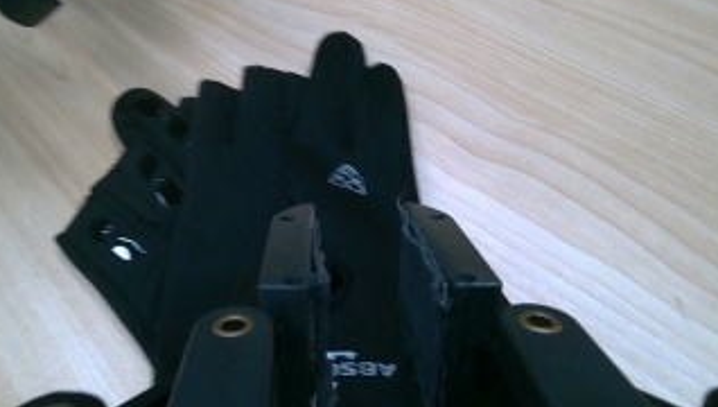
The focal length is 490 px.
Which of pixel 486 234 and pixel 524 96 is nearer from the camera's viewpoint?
pixel 486 234

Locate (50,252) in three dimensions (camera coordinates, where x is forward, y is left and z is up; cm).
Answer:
(20.8, 13.9, -2.2)

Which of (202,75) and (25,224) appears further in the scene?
(202,75)

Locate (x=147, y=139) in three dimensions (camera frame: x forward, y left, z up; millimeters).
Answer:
(221, 99, 30)

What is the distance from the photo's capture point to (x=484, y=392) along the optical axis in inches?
3.05

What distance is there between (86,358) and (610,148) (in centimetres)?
23.7

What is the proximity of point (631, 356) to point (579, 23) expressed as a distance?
170mm

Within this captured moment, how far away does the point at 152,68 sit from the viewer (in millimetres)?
262

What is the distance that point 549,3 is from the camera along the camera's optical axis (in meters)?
0.27

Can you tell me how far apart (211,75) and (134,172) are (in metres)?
0.07

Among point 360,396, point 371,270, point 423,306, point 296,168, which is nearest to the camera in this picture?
point 423,306

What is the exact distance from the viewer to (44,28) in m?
0.29

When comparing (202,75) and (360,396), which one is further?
(202,75)

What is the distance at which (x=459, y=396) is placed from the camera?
7.8cm

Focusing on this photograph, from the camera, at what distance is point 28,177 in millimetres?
229

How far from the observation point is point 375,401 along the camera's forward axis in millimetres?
168

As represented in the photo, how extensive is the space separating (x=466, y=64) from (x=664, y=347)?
15.0 centimetres

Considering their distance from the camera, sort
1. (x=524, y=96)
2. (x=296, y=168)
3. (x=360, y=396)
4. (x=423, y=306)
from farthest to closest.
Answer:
(x=524, y=96), (x=296, y=168), (x=360, y=396), (x=423, y=306)

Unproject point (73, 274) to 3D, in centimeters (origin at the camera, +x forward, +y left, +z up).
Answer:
(20.2, 12.4, -3.1)

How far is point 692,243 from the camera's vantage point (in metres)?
0.20

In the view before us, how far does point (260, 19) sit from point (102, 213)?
5.64 inches

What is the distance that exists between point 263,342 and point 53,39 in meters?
0.30

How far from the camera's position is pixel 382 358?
175mm
